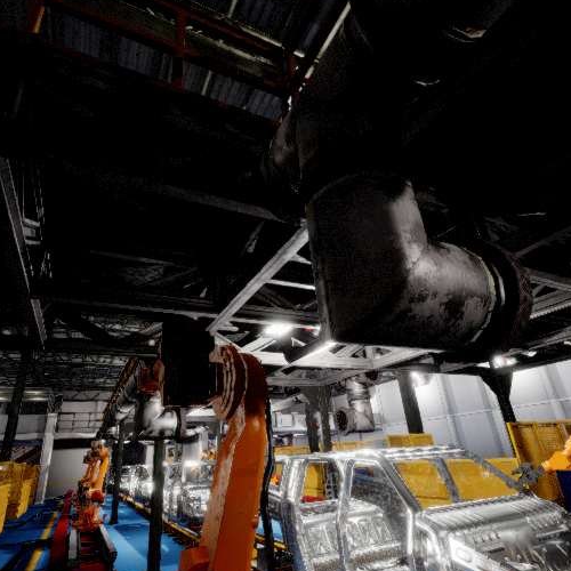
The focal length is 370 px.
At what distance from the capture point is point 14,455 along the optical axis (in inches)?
1213

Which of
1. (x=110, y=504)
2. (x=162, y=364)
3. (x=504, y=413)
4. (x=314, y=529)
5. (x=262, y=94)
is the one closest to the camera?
(x=162, y=364)

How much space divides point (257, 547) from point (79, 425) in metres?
40.1

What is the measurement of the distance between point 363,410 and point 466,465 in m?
3.54

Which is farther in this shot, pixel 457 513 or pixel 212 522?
pixel 457 513

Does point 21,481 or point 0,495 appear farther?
point 21,481

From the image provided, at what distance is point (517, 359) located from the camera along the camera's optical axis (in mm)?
9237

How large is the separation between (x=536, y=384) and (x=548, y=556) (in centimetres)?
2682

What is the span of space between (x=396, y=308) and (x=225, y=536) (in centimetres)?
129

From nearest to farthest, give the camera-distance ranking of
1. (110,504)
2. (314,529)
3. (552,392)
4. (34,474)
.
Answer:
1. (314,529)
2. (110,504)
3. (34,474)
4. (552,392)

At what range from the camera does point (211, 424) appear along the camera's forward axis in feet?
50.2

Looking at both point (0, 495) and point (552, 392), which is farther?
point (552, 392)

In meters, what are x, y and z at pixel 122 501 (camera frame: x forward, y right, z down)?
(19.93, -9.31, 12.37)

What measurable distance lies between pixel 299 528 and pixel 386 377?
3265cm

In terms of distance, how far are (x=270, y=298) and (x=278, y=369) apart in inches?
109

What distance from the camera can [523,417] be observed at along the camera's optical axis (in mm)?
25641

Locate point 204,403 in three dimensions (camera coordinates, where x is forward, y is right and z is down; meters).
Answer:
(2.03, -0.46, 0.68)

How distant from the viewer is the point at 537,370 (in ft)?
83.2

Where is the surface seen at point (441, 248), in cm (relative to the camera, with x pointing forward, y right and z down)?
(151, 62, -14)

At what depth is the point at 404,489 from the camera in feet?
10.8

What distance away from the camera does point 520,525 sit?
3190mm

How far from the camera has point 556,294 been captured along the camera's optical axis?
496 centimetres

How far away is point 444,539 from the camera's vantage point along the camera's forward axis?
2.79 m
